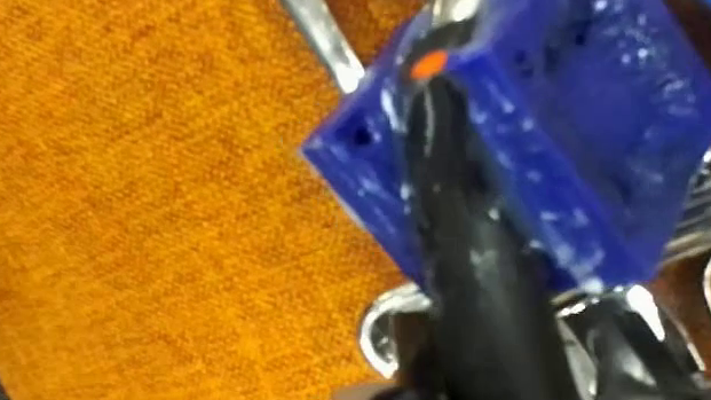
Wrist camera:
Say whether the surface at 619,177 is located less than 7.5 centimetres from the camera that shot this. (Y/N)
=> N.
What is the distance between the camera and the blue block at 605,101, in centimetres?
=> Maybe 12.1 centimetres.
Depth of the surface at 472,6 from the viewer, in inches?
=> About 4.6 inches.
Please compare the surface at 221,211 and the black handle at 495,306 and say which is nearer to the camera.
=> Going with the black handle at 495,306.
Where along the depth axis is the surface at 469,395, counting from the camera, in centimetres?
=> It's roughly 11.4 centimetres from the lens.
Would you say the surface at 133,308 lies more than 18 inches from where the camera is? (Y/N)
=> N.
